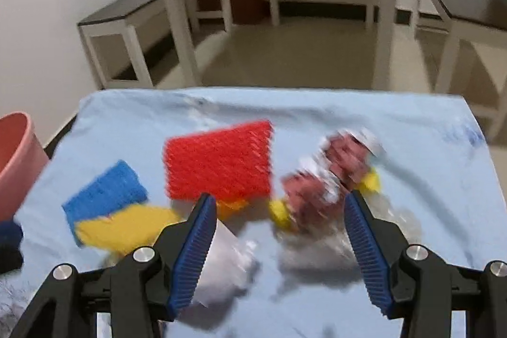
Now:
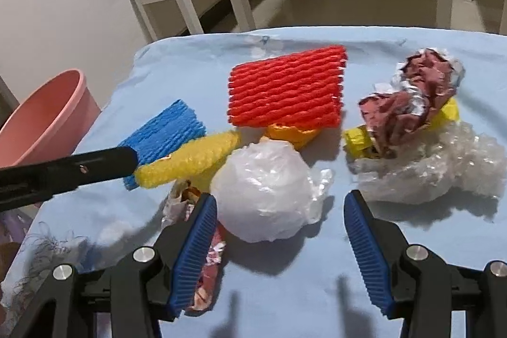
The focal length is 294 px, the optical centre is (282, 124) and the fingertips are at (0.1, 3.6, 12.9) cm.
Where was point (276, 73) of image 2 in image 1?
[207, 148]
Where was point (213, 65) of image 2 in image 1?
[153, 124]
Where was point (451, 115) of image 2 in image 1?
[371, 186]
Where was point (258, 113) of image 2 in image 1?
[191, 186]
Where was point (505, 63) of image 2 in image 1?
[433, 126]
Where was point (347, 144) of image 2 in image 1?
[272, 216]
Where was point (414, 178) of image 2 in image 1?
[328, 252]
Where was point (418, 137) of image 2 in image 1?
[332, 216]
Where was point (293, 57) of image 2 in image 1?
[224, 132]
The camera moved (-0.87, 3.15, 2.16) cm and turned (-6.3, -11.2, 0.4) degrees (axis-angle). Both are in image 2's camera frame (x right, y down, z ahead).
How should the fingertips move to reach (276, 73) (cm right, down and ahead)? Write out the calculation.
Match in image 1: (207, 148)
Lens distortion: small
Corrected for the turn = (207, 148) rotated by (6.3, 11.2, -0.4) degrees = (266, 116)
Disparity in y = 116 - 73 = 43 px
Pixels from centre = 116 - 124 = -8 px
Depth = (focal length * move down - pixels from centre * move ahead) / disparity = (294 * 3.15 - (-8) * 2.16) / 43 = (926.1 - (-17.28)) / 43 = 943.38 / 43 = 21.9 cm
Right of the camera = (x - centre x) * depth / focal length = (276 - 282) * 21.9 / 294 = -0.4 cm
Down from the camera = (y - centre y) * depth / focal length = (73 - 124) * 21.9 / 294 = -3.8 cm
Offset = (right, down, depth) - fingertips = (-0.4, -3.8, 21.9) - (0.1, 3.6, 12.9) = (-0.5, -7.4, 9.0) cm
Between the fingers? no
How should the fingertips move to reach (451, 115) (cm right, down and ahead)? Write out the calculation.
Match in image 1: (371, 186)
Lens distortion: too large to triangulate
Depth by eye ≈ 19.0 cm
Right of the camera ≈ 12.4 cm
Down from the camera ≈ -0.6 cm
Offset = (right, down, depth) - fingertips = (12.4, -0.6, 19.0) - (0.1, 3.6, 12.9) = (12.3, -4.2, 6.1) cm
Between the fingers? no
